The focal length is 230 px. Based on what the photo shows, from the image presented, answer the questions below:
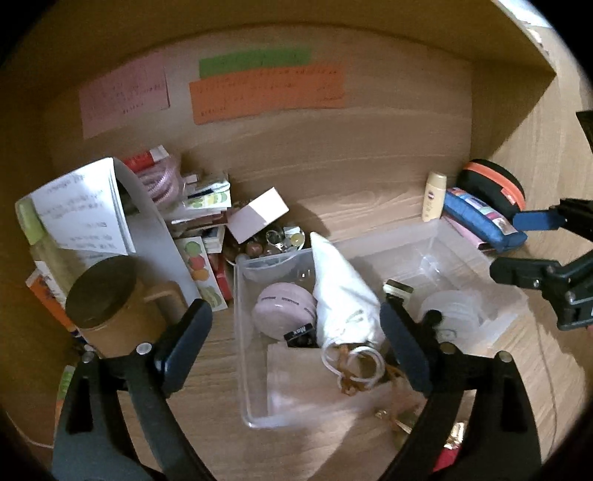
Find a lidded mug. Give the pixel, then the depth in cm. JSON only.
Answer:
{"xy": [111, 300], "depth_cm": 13.7}

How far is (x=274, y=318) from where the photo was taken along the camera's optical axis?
19.1cm

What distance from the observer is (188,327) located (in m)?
0.08

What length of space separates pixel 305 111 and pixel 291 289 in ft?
0.77

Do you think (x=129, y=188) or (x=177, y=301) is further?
(x=177, y=301)

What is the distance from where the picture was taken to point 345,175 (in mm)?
340

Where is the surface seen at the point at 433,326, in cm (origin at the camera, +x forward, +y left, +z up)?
(11.7, -8.7, -5.5)

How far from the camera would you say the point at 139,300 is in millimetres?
159

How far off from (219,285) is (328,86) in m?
0.30

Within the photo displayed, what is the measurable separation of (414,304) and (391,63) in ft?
1.17

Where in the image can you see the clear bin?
[243,333]

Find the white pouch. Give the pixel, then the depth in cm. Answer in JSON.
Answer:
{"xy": [342, 300], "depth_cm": 16.3}

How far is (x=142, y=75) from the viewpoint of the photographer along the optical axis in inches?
7.38

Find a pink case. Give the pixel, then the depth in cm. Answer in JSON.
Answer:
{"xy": [283, 309], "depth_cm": 18.9}

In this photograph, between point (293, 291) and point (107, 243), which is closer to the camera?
point (107, 243)

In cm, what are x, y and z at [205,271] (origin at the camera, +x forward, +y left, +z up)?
(23.2, 9.7, -3.4)

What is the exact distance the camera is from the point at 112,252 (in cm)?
13.0

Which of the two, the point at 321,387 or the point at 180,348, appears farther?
the point at 321,387

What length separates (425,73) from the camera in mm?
269

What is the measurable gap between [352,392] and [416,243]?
20.9 cm

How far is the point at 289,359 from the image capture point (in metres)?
0.14
